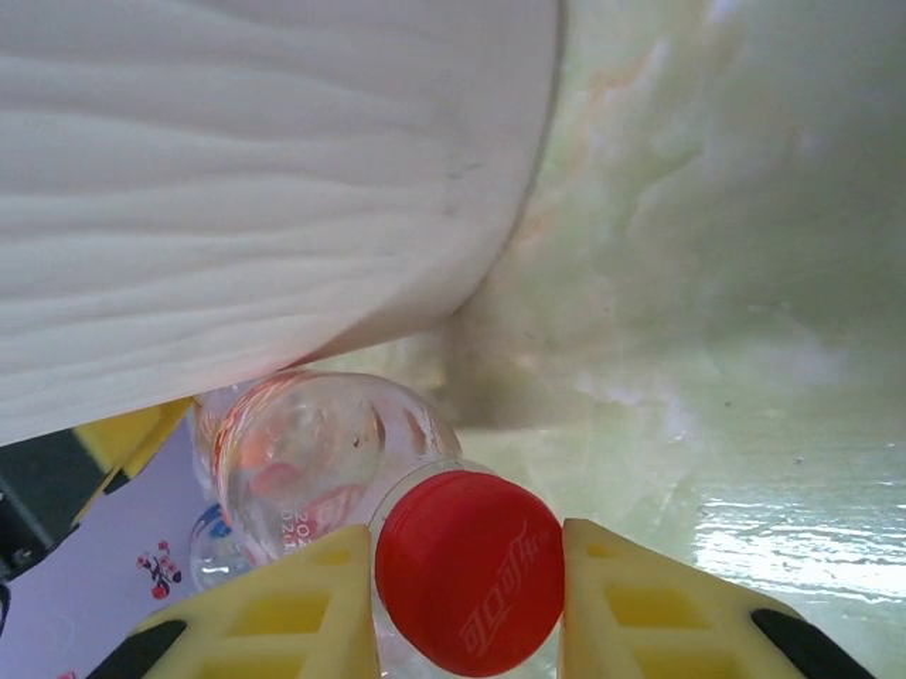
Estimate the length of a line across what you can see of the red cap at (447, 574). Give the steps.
Physical size ~ 2.5 cm
Opposite edges: (375, 574), (564, 574)
Apparent size = 564 - 375 = 189 px
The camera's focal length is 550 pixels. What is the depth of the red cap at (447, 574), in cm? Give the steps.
Distance from the camera = focal length * physical size / apparent size = 550 * 2.5 / 189 = 7.3 cm
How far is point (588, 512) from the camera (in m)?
0.170
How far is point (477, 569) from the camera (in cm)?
7.9
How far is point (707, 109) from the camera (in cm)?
12.1
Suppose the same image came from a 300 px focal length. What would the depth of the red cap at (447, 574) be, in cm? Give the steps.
Distance from the camera = focal length * physical size / apparent size = 300 * 2.5 / 189 = 4.0 cm
